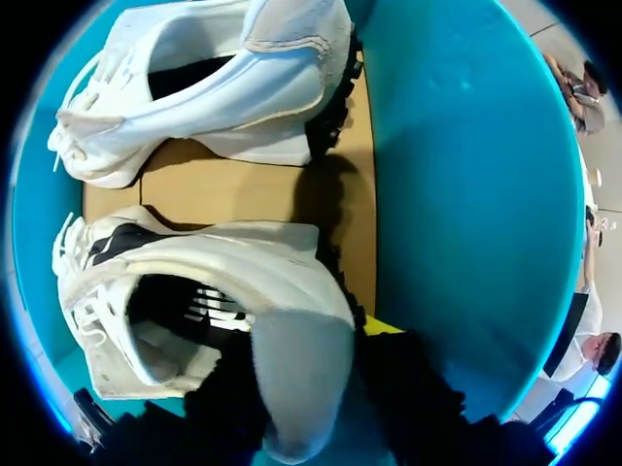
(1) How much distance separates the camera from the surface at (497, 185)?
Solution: 43 mm.
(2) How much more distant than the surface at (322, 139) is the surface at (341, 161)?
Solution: 22 mm.
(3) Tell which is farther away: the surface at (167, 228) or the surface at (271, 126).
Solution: The surface at (167, 228).
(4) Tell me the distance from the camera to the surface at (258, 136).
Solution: 97 mm.
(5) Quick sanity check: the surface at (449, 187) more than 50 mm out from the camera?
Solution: Yes.
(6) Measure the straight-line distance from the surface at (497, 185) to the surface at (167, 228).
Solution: 196 mm.
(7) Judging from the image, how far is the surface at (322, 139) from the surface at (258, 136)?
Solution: 42 mm.
